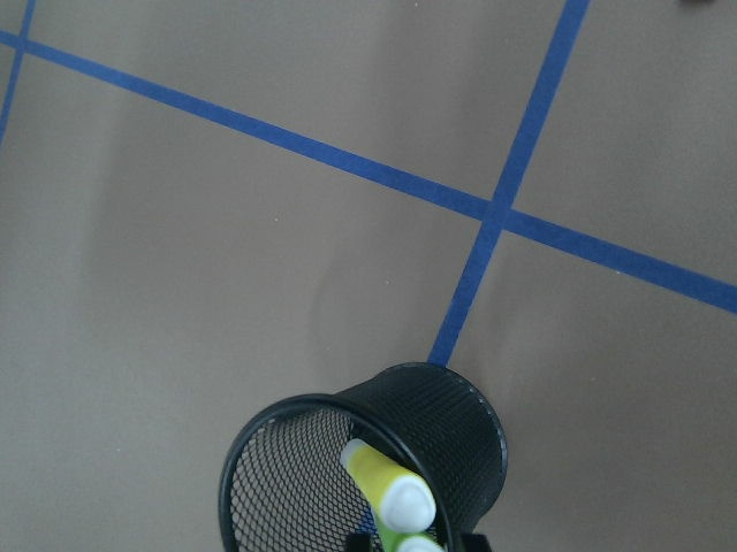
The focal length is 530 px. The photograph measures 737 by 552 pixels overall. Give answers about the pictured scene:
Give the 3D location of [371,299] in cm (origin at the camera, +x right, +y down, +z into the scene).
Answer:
(0.1, 1.3, 27.6)

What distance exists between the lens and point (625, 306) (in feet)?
0.73

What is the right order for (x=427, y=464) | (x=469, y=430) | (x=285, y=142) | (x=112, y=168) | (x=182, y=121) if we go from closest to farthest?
(x=427, y=464) → (x=469, y=430) → (x=285, y=142) → (x=182, y=121) → (x=112, y=168)

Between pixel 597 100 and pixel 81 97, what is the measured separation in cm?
34.2

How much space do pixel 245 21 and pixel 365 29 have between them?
0.08m

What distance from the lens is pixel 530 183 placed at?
0.792 ft

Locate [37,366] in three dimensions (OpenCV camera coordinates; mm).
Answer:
(-250, 70, 401)

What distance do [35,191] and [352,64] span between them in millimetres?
277

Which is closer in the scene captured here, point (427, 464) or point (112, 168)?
point (427, 464)

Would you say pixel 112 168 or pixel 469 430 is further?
pixel 112 168

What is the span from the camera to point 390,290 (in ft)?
0.89

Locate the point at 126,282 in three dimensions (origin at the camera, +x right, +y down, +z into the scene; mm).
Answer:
(-163, 6, 357)

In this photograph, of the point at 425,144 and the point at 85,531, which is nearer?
the point at 425,144

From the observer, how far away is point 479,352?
0.826 ft

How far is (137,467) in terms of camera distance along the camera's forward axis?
0.35m

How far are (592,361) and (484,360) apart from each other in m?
0.05

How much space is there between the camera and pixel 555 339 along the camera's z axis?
237 millimetres

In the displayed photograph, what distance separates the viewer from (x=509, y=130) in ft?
0.81

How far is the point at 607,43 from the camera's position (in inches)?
8.95

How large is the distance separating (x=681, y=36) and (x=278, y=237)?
0.21 m

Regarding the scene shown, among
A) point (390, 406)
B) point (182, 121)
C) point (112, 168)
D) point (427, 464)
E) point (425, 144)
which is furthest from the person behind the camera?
point (112, 168)

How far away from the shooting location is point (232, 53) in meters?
0.32

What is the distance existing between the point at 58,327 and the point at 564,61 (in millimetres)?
375
